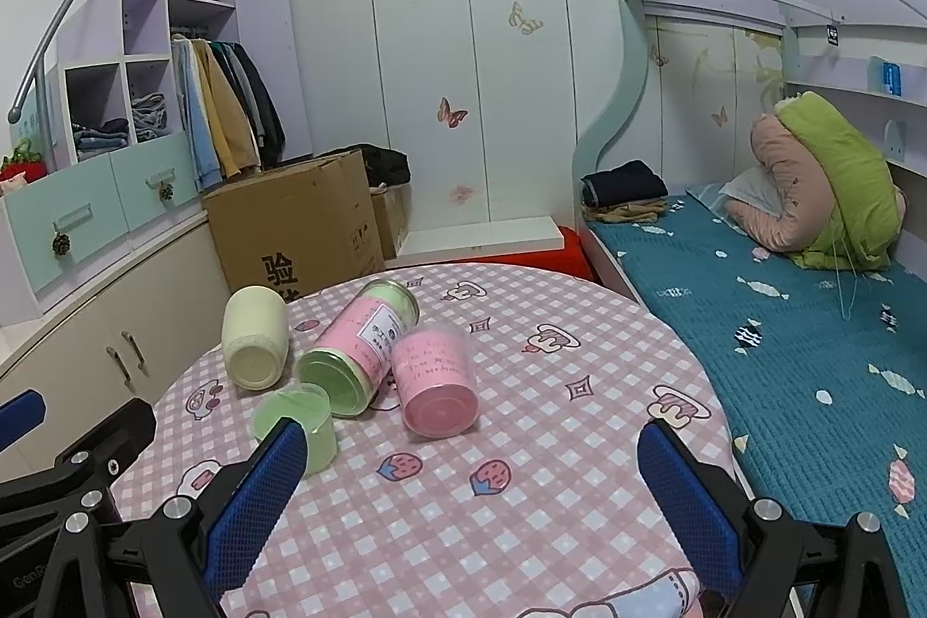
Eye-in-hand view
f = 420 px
How wide should I open the fingers to get around the pink cup @ 429,358 (centimeters)?
5.6 centimeters
Can you tell me which is farther away, the teal mattress @ 803,386 or the pink cup @ 429,358?
the teal mattress
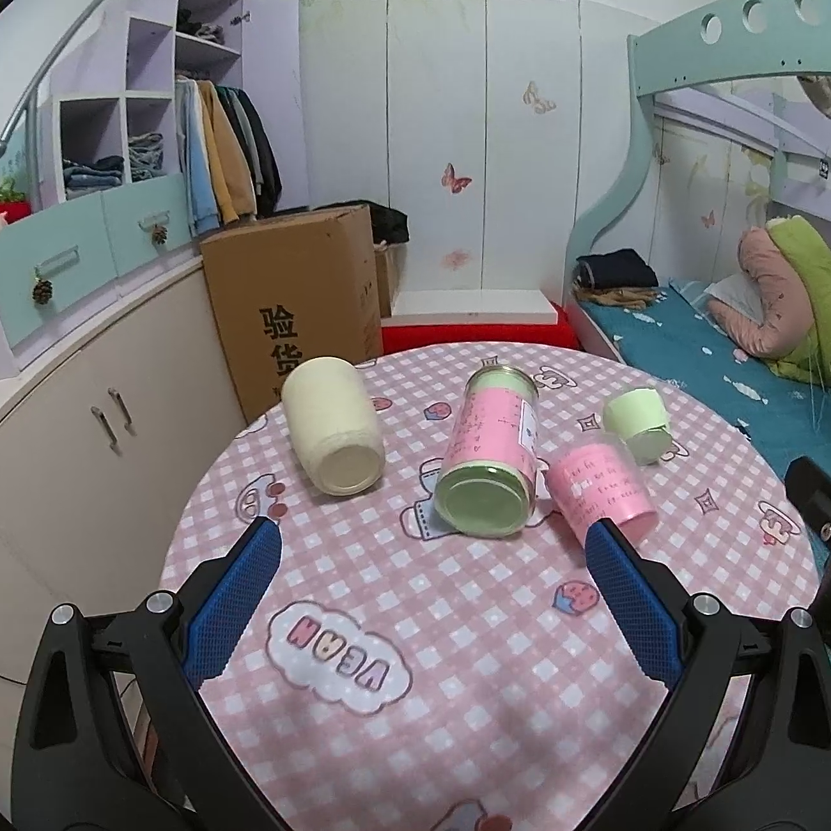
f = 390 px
How wide should I open the fingers to get around the green lid @ 484,500 (centimeters)?
6.3 centimeters
Can you tell me which is farther away, the cardboard box @ 292,284 or the green cup @ 636,417?
the cardboard box
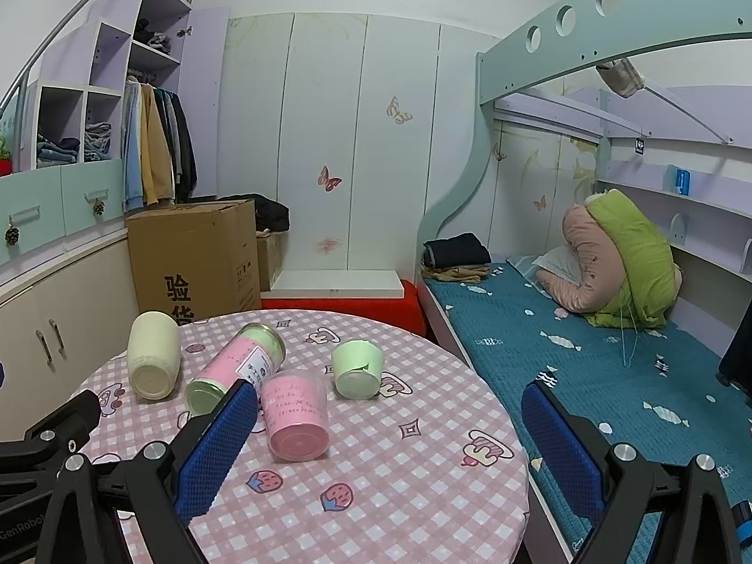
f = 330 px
How wide should I open the fingers to get around the green cup @ 358,361 (centimeters)?
5.5 centimeters
Can you tell me which is farther away, the cardboard box @ 194,267 or the green cup @ 358,361?
the cardboard box
